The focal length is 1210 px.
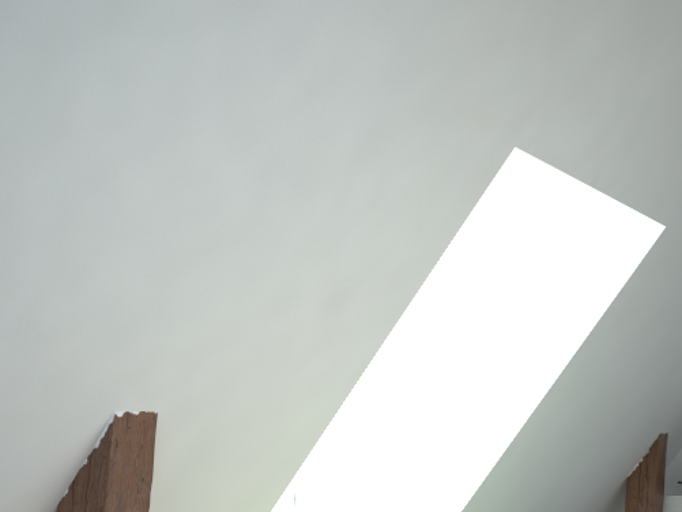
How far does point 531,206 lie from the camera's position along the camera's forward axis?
4127mm

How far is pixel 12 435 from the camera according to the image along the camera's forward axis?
98.7 inches

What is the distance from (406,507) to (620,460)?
160 cm

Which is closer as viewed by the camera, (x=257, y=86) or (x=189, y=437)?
(x=257, y=86)

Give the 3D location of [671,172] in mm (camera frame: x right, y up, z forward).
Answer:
(1152, 290, 4296)

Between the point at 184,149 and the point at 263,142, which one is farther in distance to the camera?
the point at 263,142

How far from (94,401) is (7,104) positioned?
868 millimetres

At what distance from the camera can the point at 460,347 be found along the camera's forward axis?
4.93 metres

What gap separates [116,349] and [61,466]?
0.33 metres

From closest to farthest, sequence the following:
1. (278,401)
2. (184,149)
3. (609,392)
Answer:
1. (184,149)
2. (278,401)
3. (609,392)

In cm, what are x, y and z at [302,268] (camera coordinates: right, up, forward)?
(-9, -3, 294)

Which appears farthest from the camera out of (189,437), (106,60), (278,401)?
(278,401)

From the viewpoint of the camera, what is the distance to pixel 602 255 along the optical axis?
468 cm

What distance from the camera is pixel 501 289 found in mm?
4878

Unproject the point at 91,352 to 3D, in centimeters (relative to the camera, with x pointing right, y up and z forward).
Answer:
(-53, -20, 254)

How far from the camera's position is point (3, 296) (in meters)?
2.25

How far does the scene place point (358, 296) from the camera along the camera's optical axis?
3.22 meters

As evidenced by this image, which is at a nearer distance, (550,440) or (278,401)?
(278,401)

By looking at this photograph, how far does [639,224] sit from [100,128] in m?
2.78

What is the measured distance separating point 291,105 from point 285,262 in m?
0.47

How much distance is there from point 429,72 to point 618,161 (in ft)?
4.17

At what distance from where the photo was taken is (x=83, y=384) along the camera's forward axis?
2582mm

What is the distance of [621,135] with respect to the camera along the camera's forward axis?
381 centimetres
